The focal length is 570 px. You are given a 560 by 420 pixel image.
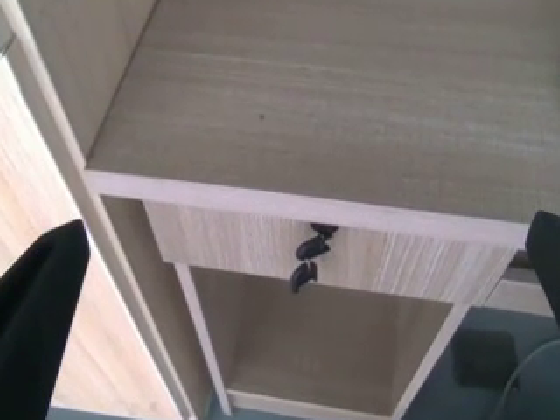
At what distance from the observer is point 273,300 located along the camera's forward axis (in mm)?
1021

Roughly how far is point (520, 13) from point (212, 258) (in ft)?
1.130

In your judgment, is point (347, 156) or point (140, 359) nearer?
point (347, 156)

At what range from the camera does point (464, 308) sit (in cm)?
55.3

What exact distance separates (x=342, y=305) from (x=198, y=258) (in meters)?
0.540

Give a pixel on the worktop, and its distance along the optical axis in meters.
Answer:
(392,58), 0.485 meters

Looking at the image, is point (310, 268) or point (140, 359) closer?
point (310, 268)

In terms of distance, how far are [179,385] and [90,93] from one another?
53.3 centimetres

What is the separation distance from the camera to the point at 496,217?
390mm

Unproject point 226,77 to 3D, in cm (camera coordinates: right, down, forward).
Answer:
(-4.3, -10.5, 47.1)

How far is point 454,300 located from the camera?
20.19 inches

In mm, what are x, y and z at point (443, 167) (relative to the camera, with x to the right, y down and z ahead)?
(116, -29, 417)

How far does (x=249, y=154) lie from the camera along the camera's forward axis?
422 millimetres

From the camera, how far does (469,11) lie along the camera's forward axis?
0.524 m

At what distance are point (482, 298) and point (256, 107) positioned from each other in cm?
25.6

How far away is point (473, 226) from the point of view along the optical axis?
39.5 cm

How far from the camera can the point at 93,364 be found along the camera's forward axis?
74.0 centimetres

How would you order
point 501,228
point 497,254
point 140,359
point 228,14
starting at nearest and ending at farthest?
point 501,228
point 497,254
point 228,14
point 140,359
